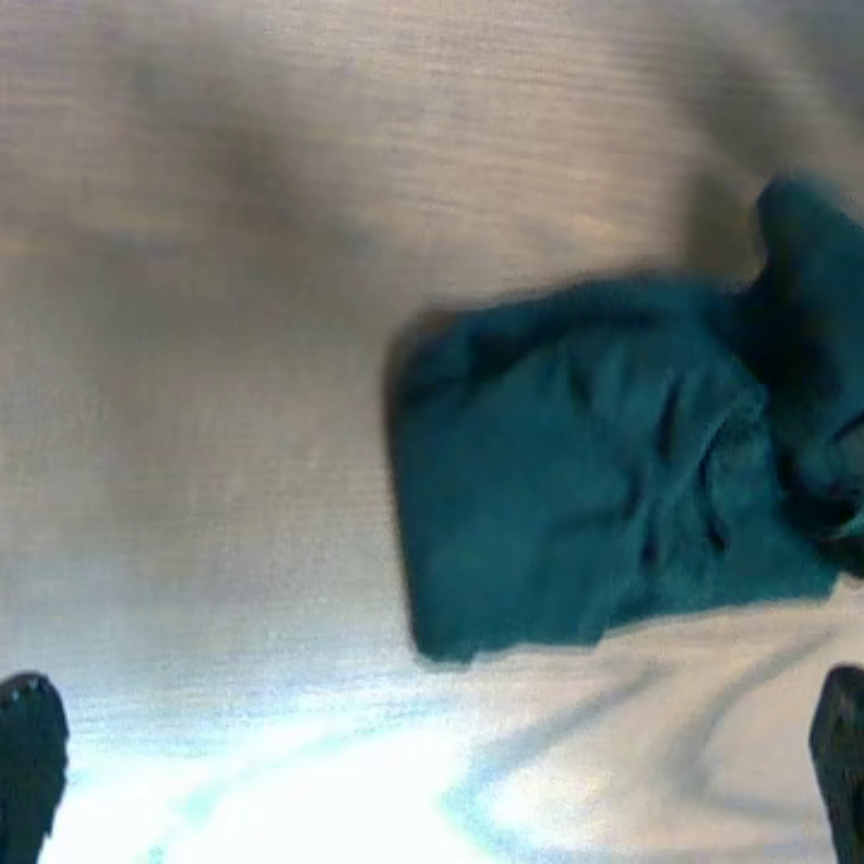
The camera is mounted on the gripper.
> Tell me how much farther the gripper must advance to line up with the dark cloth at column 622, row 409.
20.6 cm.
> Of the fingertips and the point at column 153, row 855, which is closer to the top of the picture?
The fingertips.
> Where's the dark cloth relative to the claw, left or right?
Right.
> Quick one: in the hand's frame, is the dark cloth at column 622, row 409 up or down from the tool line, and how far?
Down by 5.3 cm.
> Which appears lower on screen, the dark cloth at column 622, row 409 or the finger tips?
The finger tips.
